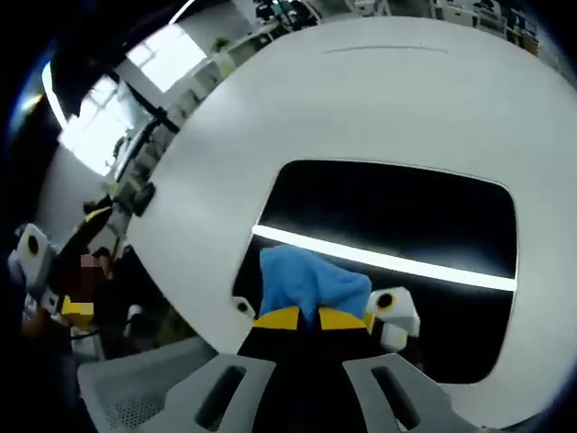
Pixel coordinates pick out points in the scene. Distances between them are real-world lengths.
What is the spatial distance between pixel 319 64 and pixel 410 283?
16.53 inches

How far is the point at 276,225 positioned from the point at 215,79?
5.036 meters

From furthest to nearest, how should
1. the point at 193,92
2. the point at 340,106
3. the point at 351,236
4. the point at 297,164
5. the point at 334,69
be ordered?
1. the point at 193,92
2. the point at 334,69
3. the point at 340,106
4. the point at 297,164
5. the point at 351,236

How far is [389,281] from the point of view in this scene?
11.1cm

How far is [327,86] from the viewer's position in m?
0.253

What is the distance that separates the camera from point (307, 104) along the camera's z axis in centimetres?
24.9

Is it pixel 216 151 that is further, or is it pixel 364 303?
pixel 216 151

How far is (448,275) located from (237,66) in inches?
166.65

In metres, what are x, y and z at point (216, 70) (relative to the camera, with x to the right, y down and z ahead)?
(-1.707, -3.400, 3.326)

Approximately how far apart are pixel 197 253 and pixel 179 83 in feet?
16.693

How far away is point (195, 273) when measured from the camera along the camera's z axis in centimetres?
20.6

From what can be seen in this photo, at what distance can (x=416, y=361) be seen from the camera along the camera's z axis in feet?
0.251

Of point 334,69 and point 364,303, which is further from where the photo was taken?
point 334,69

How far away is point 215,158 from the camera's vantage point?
0.982 feet

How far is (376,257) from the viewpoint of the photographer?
0.401 ft

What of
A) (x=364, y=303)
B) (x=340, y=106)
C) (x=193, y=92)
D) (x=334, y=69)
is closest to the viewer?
(x=364, y=303)

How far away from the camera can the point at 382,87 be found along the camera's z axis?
20.1 cm

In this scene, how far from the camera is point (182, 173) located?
34.7 cm

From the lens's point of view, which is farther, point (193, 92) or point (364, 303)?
point (193, 92)

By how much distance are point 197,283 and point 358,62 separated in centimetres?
43.7

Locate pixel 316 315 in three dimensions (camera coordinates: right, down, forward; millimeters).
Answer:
(15, 55, 97)

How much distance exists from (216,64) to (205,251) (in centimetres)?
445.2

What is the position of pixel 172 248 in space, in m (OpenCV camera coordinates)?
(-0.175, 0.046, 0.253)
